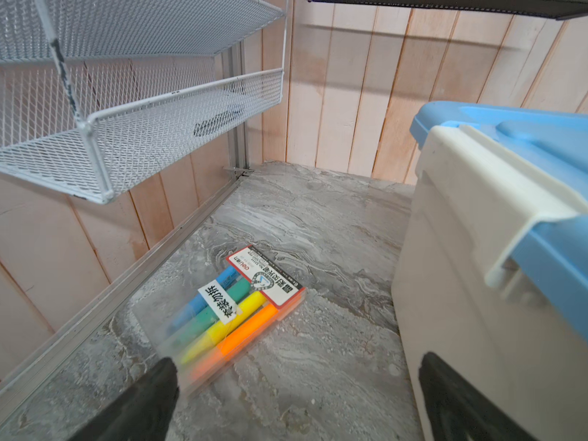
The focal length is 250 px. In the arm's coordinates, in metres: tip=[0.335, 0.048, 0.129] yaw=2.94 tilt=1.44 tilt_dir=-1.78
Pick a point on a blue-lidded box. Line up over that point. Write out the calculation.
Blue-lidded box: at (524, 267)
Spot straight below the gripper: below the image
Offset right in the image ≈ 0.070 m
Offset up in the image ≈ 0.007 m
Image right, in the arm's axes = (cos(yaw), sin(yaw)) = (cos(2.94), sin(2.94)) = (-0.980, 0.200)
Image up, in the arm's axes = (-sin(yaw), cos(yaw)) = (-0.200, -0.980)
Move = offset right × image right + offset up × image up = 0.070 × (-0.980, 0.200) + 0.007 × (-0.200, -0.980) = (-0.070, 0.007) m
New position = tip + move = (0.335, 0.048) + (-0.070, 0.007) = (0.265, 0.055) m
Distance to move = √((-0.070)² + 0.007²) = 0.070 m
Lined up to begin with (within 0.02 m)? 0.070 ≥ 0.02, so no
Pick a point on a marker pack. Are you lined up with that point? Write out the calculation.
Marker pack: at (230, 305)
Spot straight below the gripper: below the image
Offset right in the image ≈ -0.055 m
Offset up in the image ≈ 0.106 m
Image right, in the arm's axes = (cos(yaw), sin(yaw)) = (cos(2.94), sin(2.94)) = (-0.980, 0.200)
Image up, in the arm's axes = (-sin(yaw), cos(yaw)) = (-0.200, -0.980)
Move = offset right × image right + offset up × image up = -0.055 × (-0.980, 0.200) + 0.106 × (-0.200, -0.980) = (0.033, -0.115) m
New position = tip + move = (0.335, 0.048) + (0.033, -0.115) = (0.368, -0.067) m
Distance to move = √(0.033² + (-0.115)²) = 0.120 m
Lined up (within 0.02 m)? 0.120 ≥ 0.02, so no
